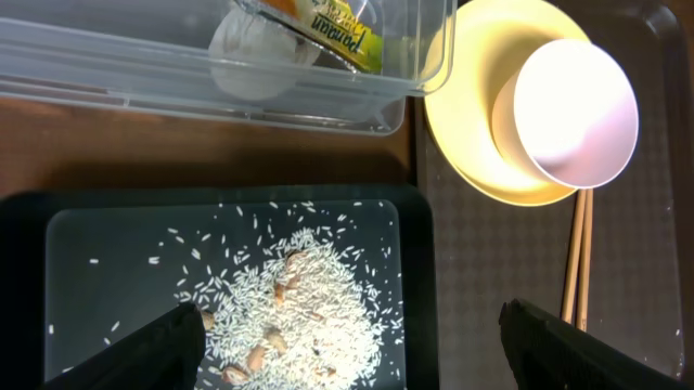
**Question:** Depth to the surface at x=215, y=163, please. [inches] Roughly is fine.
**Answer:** roughly 10 inches

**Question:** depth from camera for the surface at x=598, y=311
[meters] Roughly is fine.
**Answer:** roughly 0.33 meters

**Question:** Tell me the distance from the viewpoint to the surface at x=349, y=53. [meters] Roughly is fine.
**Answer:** roughly 0.27 meters

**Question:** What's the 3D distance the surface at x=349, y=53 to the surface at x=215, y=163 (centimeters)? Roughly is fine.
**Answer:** roughly 13 centimeters

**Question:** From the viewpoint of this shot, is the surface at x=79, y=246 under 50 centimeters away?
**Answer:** yes

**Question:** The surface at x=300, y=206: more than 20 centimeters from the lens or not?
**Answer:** yes

